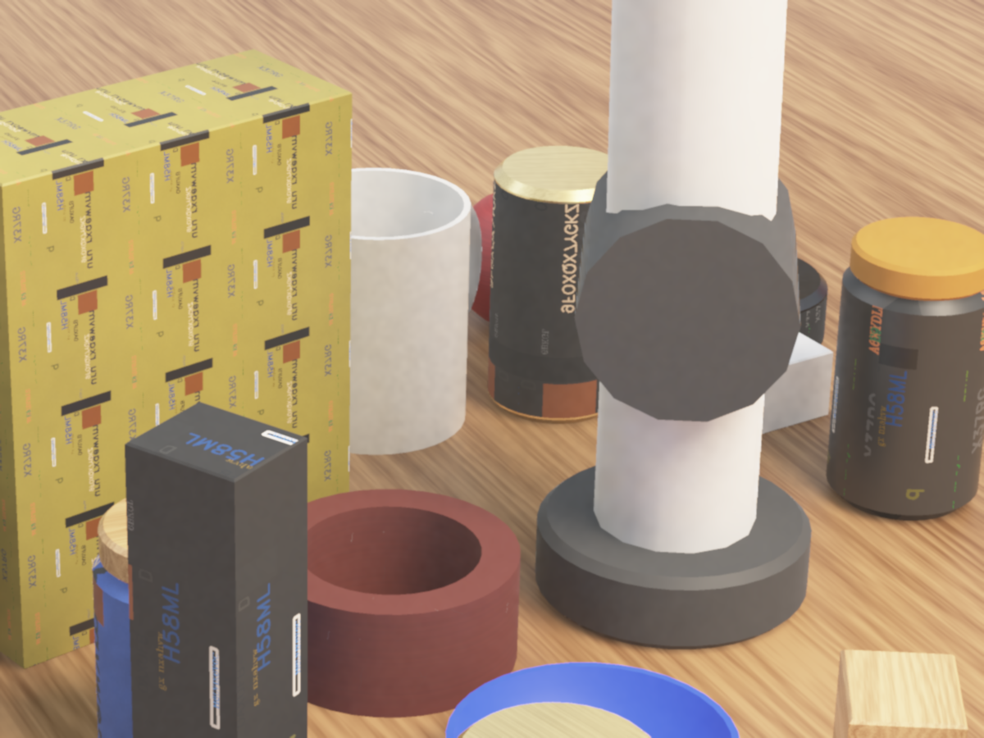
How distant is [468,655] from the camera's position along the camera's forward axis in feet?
4.048

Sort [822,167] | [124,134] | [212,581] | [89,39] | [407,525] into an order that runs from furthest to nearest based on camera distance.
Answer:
[89,39] > [822,167] > [407,525] > [124,134] > [212,581]

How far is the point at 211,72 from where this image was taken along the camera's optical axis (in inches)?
50.62

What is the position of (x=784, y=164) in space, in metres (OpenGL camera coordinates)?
(0.173, 0.121, -1.799)

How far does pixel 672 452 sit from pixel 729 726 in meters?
0.140

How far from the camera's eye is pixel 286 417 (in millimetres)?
1309

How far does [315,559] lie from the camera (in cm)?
128.6

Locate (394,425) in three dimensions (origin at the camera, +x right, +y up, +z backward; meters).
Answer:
(-0.046, -0.027, -1.439)

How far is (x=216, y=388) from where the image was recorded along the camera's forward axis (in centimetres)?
127.6

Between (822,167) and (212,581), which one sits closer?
(212,581)

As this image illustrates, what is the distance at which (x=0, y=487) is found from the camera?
4.042 ft

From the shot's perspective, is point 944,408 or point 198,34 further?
point 198,34

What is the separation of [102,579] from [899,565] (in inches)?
15.21

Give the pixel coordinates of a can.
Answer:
[540, 284]

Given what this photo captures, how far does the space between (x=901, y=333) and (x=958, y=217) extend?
39.3cm

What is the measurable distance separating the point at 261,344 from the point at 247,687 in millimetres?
262

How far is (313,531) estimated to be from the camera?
1.279 meters

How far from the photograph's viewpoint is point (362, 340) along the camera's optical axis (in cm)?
141.9
